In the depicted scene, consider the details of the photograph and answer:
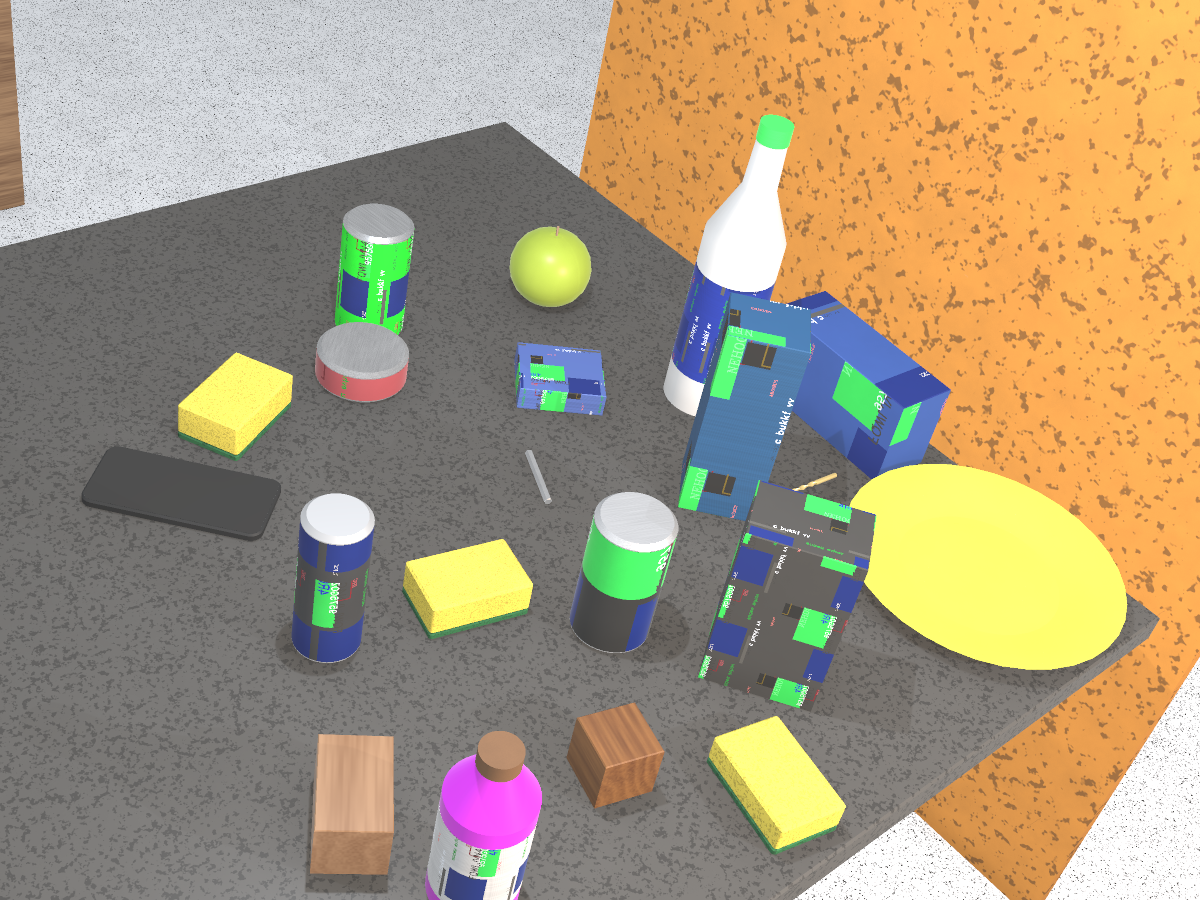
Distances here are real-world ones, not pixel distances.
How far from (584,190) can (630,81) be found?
0.215 metres

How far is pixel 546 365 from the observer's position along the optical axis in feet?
4.805

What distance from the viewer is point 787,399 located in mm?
1290

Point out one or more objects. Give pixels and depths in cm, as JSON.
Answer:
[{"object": "bottle", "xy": [731, 262], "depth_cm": 137.4}, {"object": "sponge", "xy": [775, 784], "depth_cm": 111.8}]

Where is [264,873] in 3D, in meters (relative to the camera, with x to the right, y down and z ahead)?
(-0.224, 0.282, 1.021)

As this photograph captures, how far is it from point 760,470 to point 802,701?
0.223 metres

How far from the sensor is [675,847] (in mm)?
1097

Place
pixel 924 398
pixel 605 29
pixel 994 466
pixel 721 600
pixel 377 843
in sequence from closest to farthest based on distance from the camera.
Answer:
1. pixel 377 843
2. pixel 721 600
3. pixel 924 398
4. pixel 994 466
5. pixel 605 29

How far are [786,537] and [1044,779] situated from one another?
802mm

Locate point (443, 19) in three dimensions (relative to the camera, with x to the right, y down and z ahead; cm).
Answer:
(-35.1, -96.6, 343.8)

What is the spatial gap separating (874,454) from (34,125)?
1967mm

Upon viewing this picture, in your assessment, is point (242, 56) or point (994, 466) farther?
point (242, 56)

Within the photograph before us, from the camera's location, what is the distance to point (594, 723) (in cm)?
110.8

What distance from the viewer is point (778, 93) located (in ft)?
5.679

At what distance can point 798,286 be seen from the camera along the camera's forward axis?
1.805 meters

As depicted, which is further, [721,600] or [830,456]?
[830,456]

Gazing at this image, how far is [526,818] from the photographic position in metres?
0.964

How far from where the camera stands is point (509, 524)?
52.05 inches
